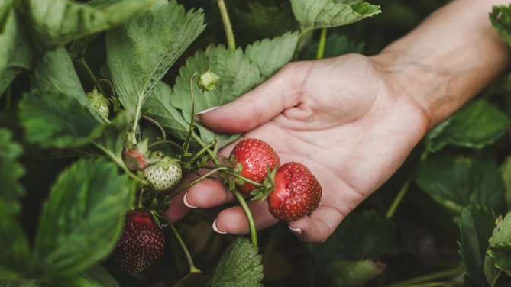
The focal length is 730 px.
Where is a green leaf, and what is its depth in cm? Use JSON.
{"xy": [82, 217], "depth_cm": 34.6}
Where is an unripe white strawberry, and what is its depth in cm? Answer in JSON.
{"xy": [164, 174], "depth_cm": 42.9}
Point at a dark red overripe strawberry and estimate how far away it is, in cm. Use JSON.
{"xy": [139, 243], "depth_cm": 43.5}
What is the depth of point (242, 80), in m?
0.498
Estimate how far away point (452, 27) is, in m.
0.592
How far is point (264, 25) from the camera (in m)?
0.531
